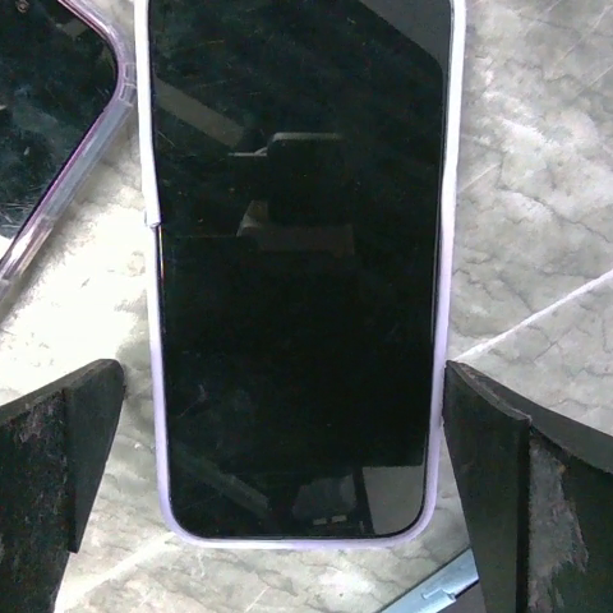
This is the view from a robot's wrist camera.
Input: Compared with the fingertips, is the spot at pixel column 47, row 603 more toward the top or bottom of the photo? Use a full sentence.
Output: The spot at pixel column 47, row 603 is closer to the bottom edge than the fingertips.
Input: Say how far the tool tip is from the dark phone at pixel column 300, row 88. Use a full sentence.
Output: From the fingertips, the distance to the dark phone at pixel column 300, row 88 comes to 72 millimetres.
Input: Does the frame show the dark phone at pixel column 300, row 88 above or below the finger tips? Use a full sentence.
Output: In the frame, the dark phone at pixel column 300, row 88 is above the finger tips.
